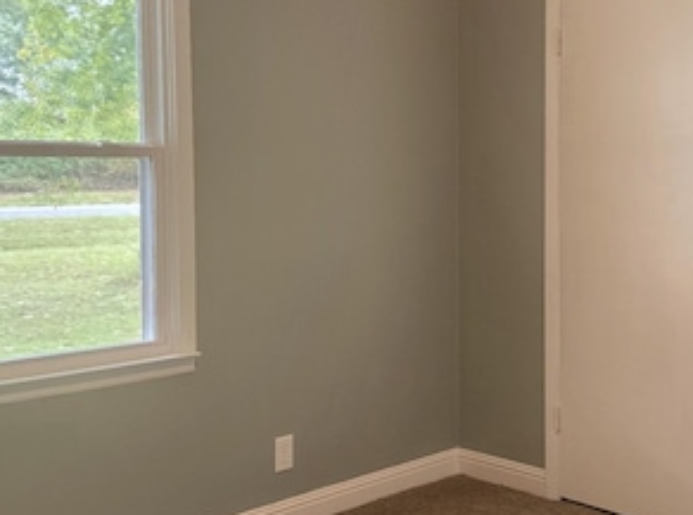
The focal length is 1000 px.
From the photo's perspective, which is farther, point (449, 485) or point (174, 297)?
point (449, 485)

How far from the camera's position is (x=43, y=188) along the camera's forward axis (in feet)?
9.88

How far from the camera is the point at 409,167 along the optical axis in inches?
155

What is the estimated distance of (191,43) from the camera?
3243 millimetres

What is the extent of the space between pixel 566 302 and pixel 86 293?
1721 millimetres

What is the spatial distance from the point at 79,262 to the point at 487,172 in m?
1.65

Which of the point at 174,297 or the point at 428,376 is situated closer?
the point at 174,297

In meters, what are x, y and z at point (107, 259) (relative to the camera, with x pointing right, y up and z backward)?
(-0.72, 0.00, -3.17)

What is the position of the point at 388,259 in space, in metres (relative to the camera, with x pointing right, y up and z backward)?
(0.17, -0.01, -3.90)

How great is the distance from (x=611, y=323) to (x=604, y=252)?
262 millimetres

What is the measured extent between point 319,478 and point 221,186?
1144 mm

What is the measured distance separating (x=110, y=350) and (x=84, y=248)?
322 mm

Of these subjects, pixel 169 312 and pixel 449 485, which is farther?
pixel 449 485

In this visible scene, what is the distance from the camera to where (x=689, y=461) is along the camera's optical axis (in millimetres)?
3371

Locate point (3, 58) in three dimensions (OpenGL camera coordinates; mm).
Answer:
(-945, 558, -2904)

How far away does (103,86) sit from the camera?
3.11m

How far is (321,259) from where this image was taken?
3.68 m

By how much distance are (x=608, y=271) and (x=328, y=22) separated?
1360 millimetres

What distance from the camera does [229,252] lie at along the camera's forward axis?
11.2ft

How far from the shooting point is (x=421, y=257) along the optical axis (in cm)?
401

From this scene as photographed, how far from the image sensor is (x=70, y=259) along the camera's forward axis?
3089 mm
